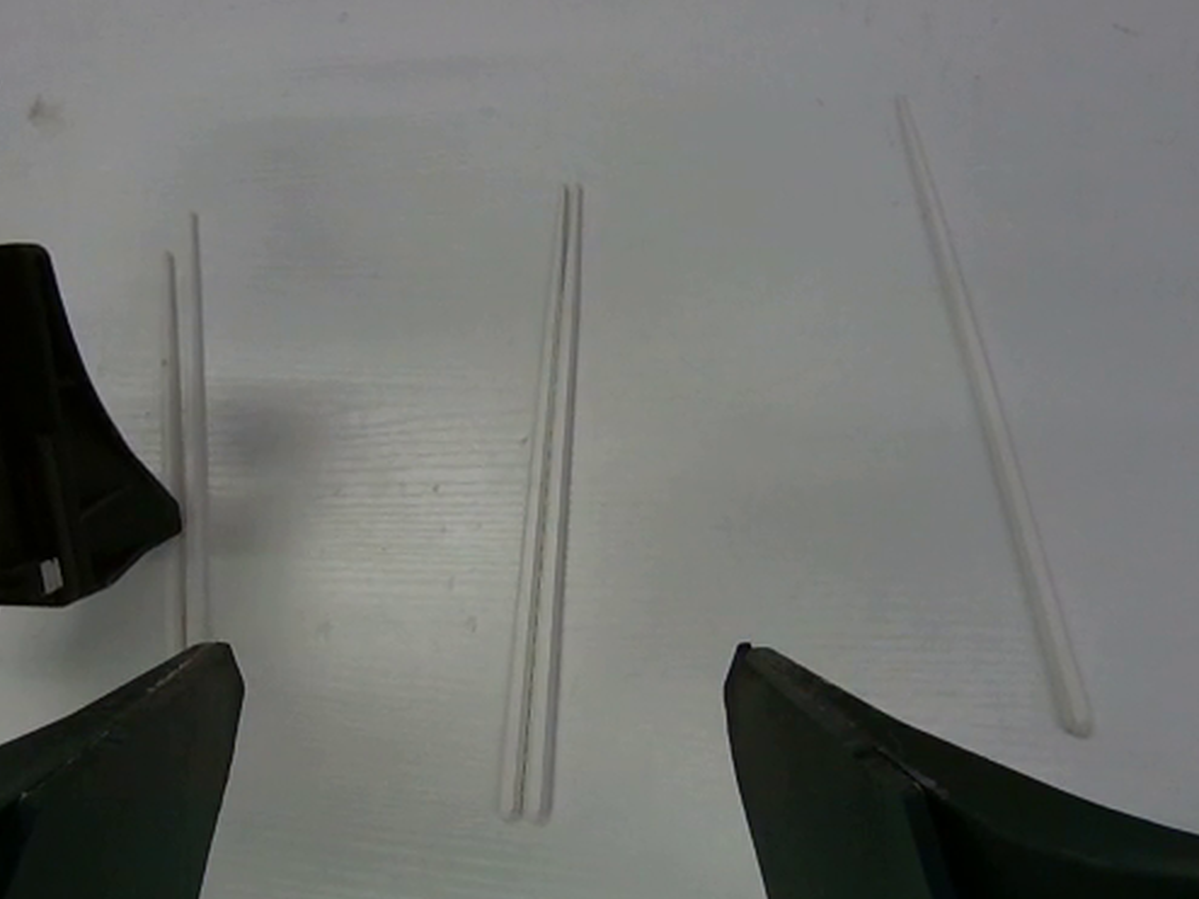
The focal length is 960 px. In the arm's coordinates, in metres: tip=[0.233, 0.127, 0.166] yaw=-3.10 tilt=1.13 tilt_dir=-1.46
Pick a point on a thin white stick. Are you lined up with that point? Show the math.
Thin white stick: pixel (1074, 713)
Going straight down, the gripper lands at: (570, 736)
Error right in the image ≈ 0.152 m
Error up in the image ≈ 0.004 m
Image right, in the arm's axes = (cos(yaw), sin(yaw)) = (cos(-3.10), sin(-3.10)) = (-0.999, -0.042)
Image up, in the arm's axes = (-sin(yaw), cos(yaw)) = (0.042, -0.999)
Move = error right · image right + error up · image up = 0.152 · (-0.999, -0.042) + 0.004 · (0.042, -0.999) = (-0.152, -0.010) m
Target = tip + move = (0.233, 0.127) + (-0.152, -0.010) = (0.081, 0.117) m
Distance to move = √((-0.152)² + (-0.010)²) = 0.152 m
Lined up (within 0.02 m)? 0.152 ≥ 0.02, so no
